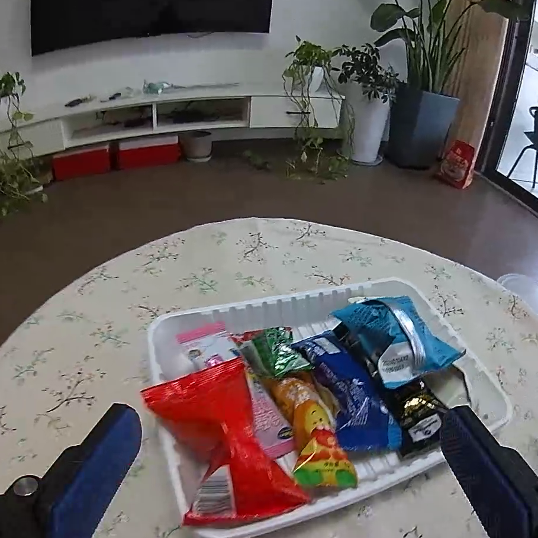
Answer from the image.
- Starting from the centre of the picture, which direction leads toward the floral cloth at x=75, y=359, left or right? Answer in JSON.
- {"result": "left"}
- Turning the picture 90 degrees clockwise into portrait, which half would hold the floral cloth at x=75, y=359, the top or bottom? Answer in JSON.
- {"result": "top"}
